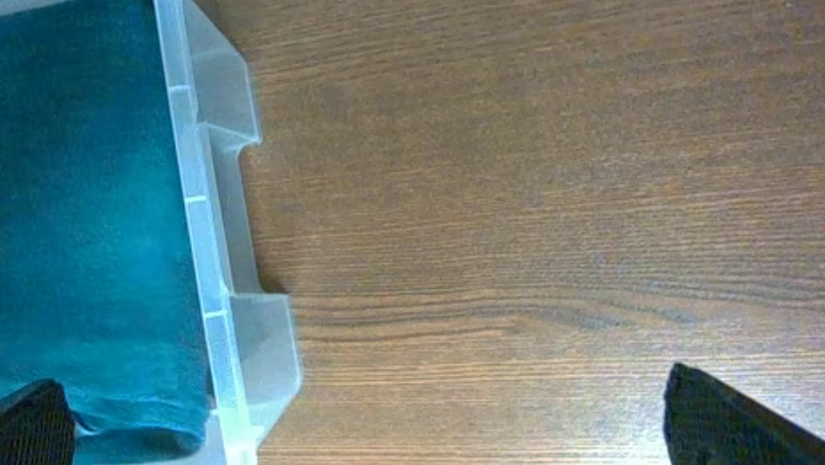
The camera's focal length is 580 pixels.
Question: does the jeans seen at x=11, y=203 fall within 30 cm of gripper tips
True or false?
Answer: True

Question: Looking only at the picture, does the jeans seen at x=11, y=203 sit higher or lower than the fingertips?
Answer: Higher

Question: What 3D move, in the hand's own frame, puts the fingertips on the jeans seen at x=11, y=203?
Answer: Left by 16.7 cm, down by 4.9 cm and forward by 18.7 cm

